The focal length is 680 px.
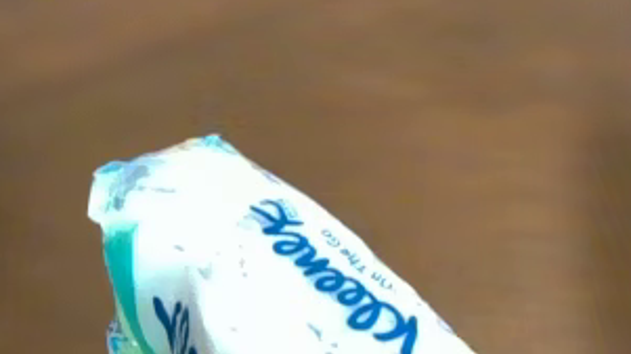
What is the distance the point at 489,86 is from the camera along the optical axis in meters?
0.283

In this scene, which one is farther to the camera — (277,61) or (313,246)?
(277,61)

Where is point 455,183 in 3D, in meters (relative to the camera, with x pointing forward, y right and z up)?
(0.272, 0.056, -0.003)

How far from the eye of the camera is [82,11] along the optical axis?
31.1cm

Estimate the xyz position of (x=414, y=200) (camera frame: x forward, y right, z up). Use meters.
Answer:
(0.272, 0.039, -0.010)

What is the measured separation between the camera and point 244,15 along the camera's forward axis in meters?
0.302

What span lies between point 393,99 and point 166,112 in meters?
0.095

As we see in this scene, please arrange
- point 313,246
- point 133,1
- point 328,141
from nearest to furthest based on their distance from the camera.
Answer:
point 313,246
point 328,141
point 133,1

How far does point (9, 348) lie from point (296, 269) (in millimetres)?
233

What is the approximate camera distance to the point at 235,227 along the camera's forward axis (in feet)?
0.265

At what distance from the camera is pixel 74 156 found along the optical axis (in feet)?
0.956

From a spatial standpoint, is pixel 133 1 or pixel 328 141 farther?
pixel 133 1

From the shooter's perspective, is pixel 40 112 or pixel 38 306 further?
pixel 40 112

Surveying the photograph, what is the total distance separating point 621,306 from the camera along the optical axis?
0.828 ft

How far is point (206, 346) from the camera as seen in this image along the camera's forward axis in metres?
0.073

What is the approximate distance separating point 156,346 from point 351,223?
195 mm

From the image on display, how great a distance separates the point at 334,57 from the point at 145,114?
0.083 meters

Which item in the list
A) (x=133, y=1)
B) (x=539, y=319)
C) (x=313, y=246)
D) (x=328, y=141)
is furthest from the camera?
(x=133, y=1)

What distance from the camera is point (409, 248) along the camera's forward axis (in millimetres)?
267

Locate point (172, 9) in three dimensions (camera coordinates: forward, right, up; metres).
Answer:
(0.306, -0.062, 0.072)

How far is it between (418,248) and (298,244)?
19.0 centimetres

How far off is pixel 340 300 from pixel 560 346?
0.660ft

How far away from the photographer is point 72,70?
303 millimetres
